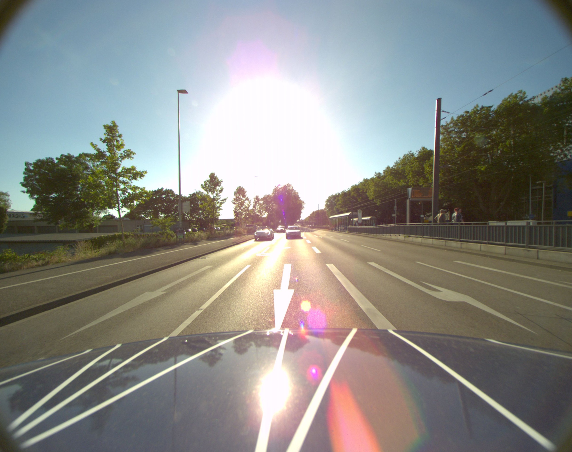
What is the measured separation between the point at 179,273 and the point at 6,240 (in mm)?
26929

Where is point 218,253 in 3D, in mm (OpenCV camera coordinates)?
(-4300, 1554, 12608)

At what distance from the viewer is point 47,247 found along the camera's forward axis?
1915cm

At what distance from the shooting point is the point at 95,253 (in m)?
9.98

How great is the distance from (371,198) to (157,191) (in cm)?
7495

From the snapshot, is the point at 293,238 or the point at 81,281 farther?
the point at 293,238

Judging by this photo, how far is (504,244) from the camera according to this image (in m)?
7.81

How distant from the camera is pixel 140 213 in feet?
253

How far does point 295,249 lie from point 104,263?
917 centimetres

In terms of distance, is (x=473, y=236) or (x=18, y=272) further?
(x=473, y=236)

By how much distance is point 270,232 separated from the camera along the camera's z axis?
21.5 m

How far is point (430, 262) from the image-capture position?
8.19 metres

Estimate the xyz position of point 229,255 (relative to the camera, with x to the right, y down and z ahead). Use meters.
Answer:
(-3.20, 1.55, 11.22)

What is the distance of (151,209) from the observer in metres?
74.2

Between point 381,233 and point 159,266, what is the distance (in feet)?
58.1

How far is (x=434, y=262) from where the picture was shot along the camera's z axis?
318 inches

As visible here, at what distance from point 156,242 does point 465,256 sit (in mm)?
16971

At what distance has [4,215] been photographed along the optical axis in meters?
36.7

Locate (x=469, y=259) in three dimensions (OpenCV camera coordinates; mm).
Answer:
(7623, 1307, 8399)

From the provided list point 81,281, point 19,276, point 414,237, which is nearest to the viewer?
point 81,281

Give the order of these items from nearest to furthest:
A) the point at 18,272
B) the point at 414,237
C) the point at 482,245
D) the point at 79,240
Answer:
1. the point at 18,272
2. the point at 482,245
3. the point at 414,237
4. the point at 79,240

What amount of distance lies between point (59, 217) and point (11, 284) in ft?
117

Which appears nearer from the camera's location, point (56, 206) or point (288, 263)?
point (288, 263)
